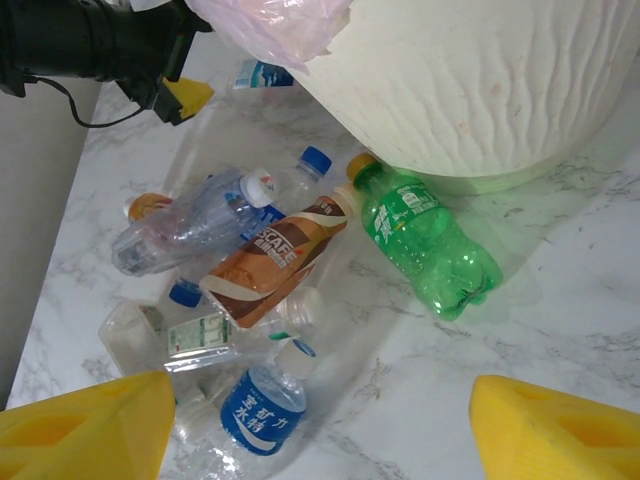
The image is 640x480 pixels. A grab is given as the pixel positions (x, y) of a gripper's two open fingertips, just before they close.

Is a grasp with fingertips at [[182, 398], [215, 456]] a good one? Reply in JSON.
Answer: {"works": false, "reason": "slips"}

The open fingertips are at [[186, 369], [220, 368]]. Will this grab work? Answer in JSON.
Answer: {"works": false, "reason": "misses"}

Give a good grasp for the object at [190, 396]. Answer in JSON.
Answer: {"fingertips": [[177, 420], [221, 411]]}

